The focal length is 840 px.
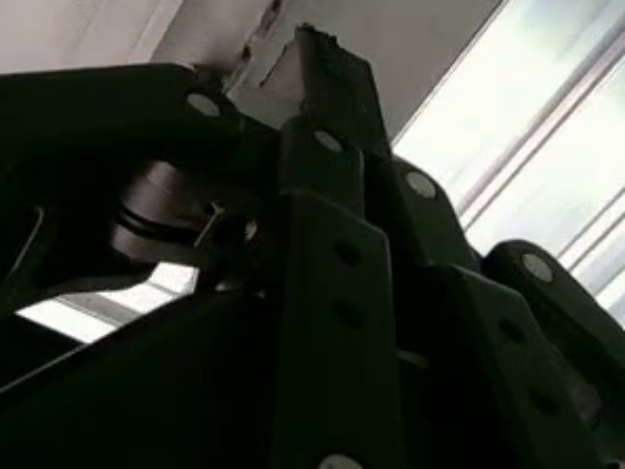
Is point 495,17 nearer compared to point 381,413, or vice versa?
point 381,413

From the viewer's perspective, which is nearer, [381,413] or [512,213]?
[381,413]

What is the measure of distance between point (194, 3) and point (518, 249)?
0.119m

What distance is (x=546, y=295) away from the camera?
122 millimetres

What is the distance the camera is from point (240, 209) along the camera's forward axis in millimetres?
115

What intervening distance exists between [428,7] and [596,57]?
5.3cm

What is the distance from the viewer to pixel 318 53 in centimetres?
15.8

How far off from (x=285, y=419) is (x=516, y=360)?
0.033 metres

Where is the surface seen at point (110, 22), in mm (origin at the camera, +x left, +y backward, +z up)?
(51, -203, 53)

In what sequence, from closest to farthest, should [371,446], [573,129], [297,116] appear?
[371,446]
[297,116]
[573,129]

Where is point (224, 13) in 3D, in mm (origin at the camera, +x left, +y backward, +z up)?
(23, -213, 58)

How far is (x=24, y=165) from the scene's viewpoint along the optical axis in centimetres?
9.0

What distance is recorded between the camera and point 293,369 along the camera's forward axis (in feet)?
0.253

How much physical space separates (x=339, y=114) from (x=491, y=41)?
105 millimetres

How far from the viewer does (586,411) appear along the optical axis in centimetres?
11.3

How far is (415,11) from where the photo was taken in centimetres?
21.7

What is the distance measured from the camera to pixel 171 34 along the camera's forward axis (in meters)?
0.216

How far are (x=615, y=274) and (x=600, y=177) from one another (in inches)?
1.55

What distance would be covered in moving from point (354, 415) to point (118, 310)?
226 millimetres

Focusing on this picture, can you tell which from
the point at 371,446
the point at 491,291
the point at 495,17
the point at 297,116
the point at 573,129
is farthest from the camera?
the point at 573,129

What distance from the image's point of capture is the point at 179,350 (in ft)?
0.271

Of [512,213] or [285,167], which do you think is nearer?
[285,167]

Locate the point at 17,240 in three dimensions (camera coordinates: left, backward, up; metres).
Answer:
(0.035, -0.098, -0.001)
